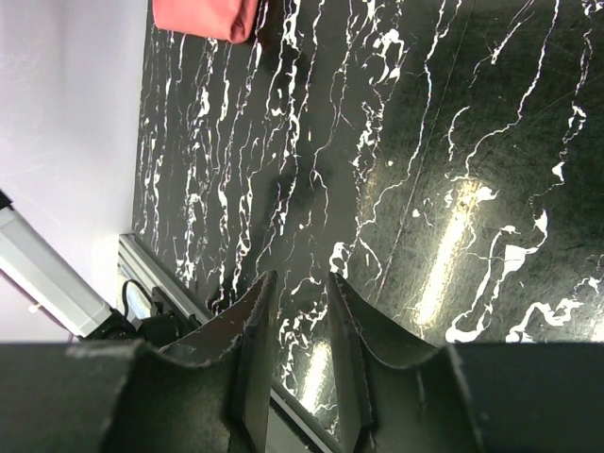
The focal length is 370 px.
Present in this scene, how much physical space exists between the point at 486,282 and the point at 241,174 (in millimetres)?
316

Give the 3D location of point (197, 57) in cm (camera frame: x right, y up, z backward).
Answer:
(-15.5, 24.9, -52.7)

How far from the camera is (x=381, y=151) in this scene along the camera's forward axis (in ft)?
1.052

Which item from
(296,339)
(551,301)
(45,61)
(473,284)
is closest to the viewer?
(551,301)

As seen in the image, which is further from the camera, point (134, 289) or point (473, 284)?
point (134, 289)

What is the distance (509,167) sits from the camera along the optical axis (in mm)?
249

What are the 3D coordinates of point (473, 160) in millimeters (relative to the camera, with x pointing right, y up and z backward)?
(121, 50, -266)

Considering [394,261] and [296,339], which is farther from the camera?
[296,339]

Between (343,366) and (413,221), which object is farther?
(413,221)

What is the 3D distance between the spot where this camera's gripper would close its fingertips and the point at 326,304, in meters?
0.241

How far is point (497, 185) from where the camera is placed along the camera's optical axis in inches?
10.04

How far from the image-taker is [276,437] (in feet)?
1.506

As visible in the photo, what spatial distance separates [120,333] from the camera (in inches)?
21.30

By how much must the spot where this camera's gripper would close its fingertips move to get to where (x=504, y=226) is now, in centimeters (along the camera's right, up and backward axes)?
(13.9, 2.2, -10.5)

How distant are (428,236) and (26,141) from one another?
703 millimetres

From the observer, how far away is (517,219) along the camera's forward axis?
0.813ft

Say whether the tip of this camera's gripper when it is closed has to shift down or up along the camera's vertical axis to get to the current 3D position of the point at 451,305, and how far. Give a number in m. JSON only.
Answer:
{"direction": "down", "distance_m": 0.039}

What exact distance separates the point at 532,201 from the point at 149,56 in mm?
649

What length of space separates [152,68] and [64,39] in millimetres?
148

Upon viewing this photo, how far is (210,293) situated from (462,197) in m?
0.398

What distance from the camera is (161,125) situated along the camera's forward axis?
62.8 centimetres

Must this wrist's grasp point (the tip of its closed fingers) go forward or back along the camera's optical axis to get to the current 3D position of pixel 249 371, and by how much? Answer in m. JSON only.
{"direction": "back", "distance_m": 0.072}

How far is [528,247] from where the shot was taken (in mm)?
244

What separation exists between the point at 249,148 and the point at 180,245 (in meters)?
0.243

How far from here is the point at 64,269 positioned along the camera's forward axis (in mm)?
489

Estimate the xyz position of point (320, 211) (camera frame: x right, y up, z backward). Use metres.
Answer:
(0.015, 0.019, -0.378)

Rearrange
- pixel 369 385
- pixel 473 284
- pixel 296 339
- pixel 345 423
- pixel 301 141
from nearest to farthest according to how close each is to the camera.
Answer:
1. pixel 369 385
2. pixel 345 423
3. pixel 473 284
4. pixel 301 141
5. pixel 296 339
